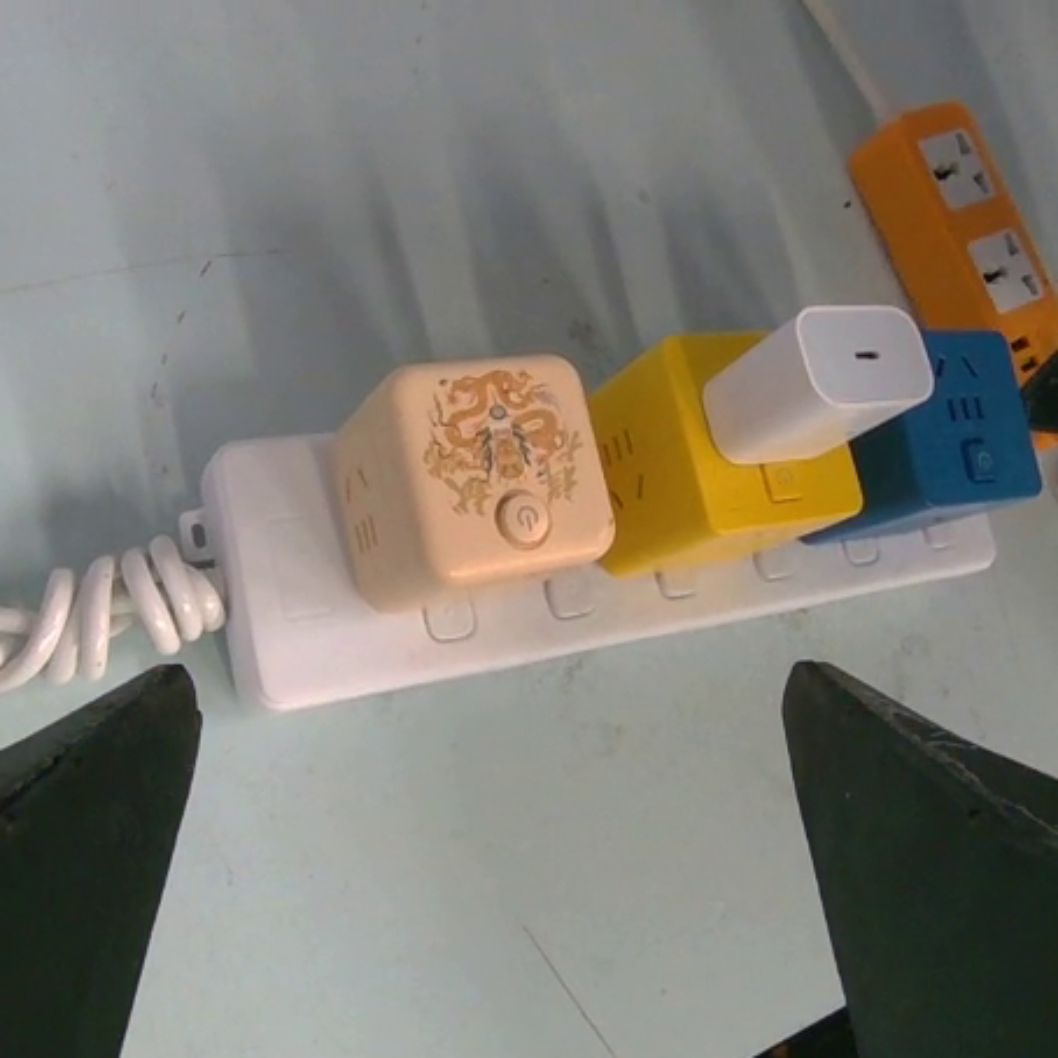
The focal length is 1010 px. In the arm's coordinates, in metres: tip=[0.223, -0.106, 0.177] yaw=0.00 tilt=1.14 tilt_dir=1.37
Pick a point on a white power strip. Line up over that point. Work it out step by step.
White power strip: at (322, 651)
Where the gripper would land: (274, 735)
Gap right in the picture: about 0.007 m
Gap up in the picture: about 0.022 m
Picture right, in the arm's axes = (cos(yaw), sin(yaw)) = (cos(0.00), sin(0.00)) = (1.000, 0.000)
Picture up, in the arm's axes = (-sin(yaw), cos(yaw)) = (0.000, 1.000)
Move = gap right * picture right + gap up * picture up = 0.007 * (1.000, 0.000) + 0.022 * (0.000, 1.000) = (0.007, 0.022) m
Target = tip + move = (0.223, -0.106) + (0.007, 0.022) = (0.230, -0.084) m
Length of the move = sqrt(0.007^2 + 0.022^2) = 0.023 m
Lined up already (within 0.02 m)? 0.023 >= 0.02, so no
